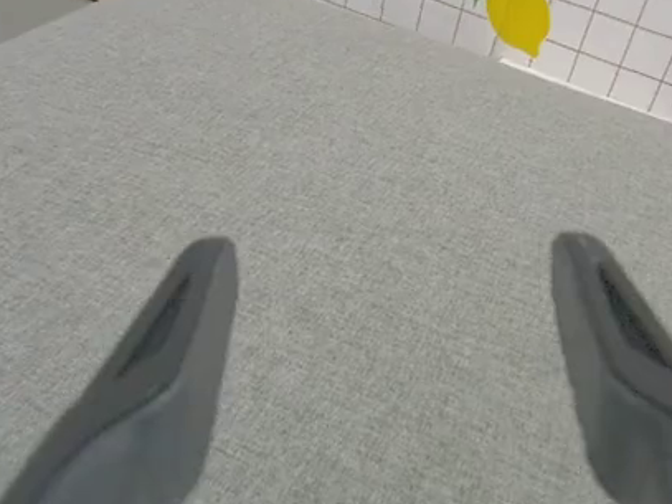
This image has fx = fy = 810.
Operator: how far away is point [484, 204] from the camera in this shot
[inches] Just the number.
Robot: 12.6
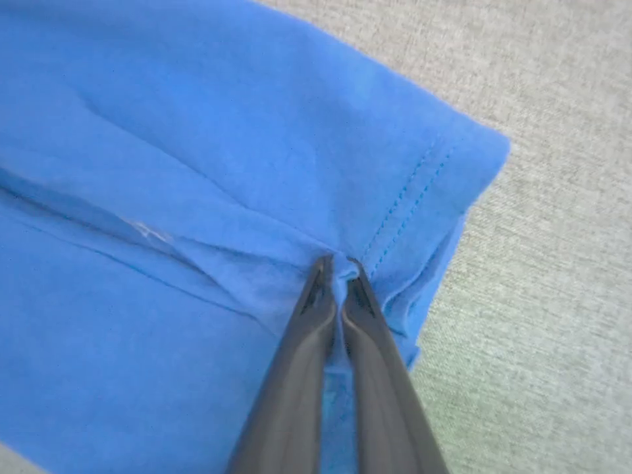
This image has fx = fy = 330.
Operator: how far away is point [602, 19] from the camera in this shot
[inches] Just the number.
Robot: 4.5
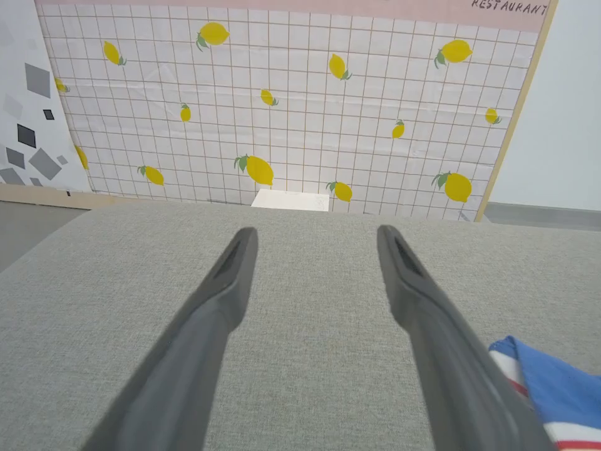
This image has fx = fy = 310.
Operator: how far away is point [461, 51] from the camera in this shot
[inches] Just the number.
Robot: 27.8
